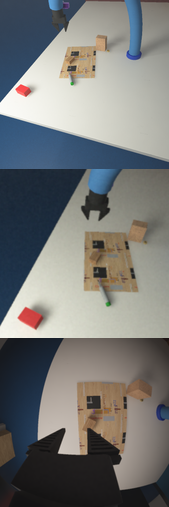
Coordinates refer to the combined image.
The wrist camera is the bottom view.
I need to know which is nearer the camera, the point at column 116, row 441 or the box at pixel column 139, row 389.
the box at pixel column 139, row 389
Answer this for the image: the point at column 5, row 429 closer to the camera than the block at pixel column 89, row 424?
nope
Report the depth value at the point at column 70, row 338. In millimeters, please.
243 millimeters
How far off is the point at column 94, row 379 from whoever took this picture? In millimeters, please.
281 millimeters
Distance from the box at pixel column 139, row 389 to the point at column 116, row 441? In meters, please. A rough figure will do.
0.23 meters
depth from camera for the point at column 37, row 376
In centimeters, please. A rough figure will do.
87 centimeters
